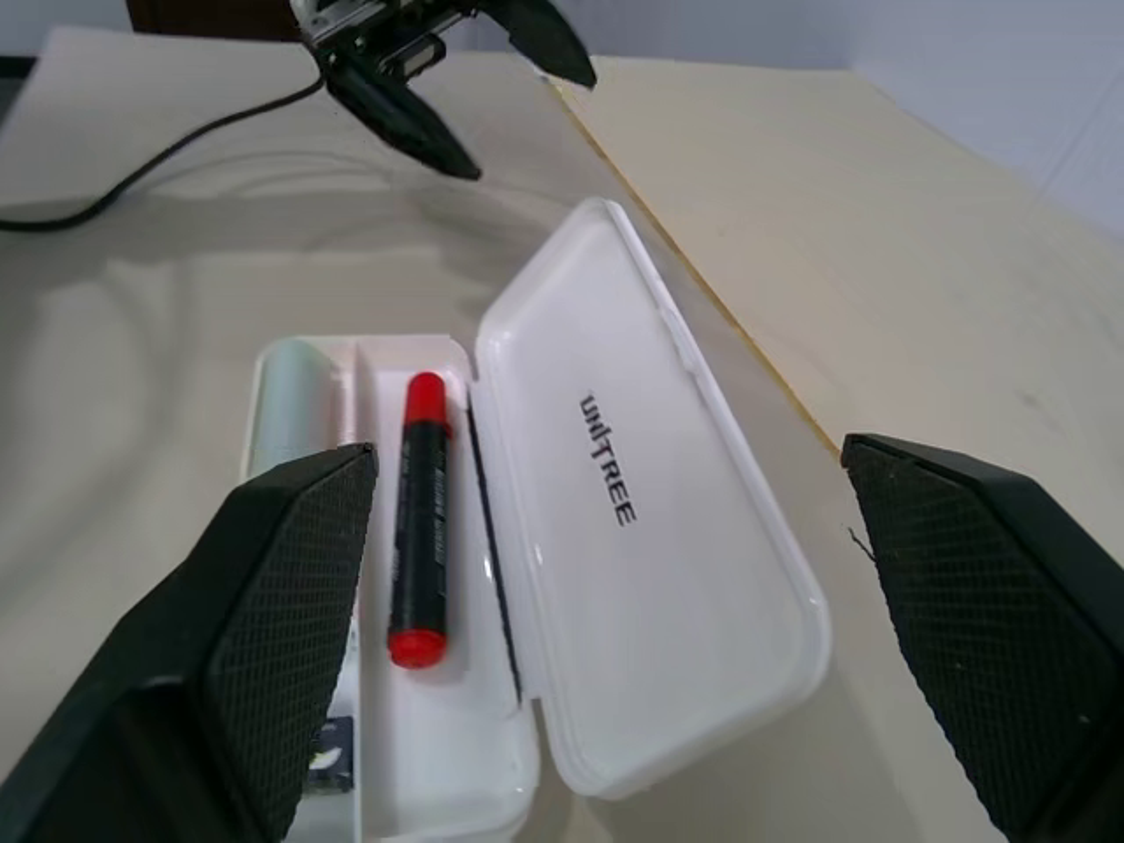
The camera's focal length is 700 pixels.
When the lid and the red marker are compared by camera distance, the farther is the red marker.
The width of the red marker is 1.6 cm.
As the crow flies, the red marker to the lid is 7.5 cm.
